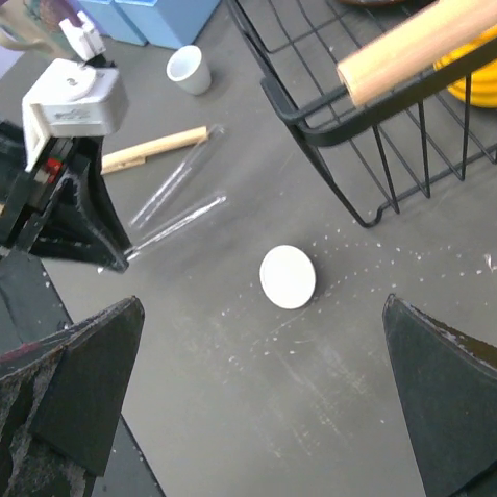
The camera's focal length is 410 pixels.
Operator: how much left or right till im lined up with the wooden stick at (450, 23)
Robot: That's 6.8 centimeters to the right.
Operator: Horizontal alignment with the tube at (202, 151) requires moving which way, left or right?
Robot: The answer is left.
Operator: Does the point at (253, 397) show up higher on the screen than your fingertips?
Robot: No.
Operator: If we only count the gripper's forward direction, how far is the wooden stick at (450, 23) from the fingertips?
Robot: Close to 7.7 centimeters.
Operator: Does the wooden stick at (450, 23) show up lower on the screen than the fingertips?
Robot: No.
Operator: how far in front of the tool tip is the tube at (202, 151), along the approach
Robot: Roughly 29.4 centimeters ahead of the tips.
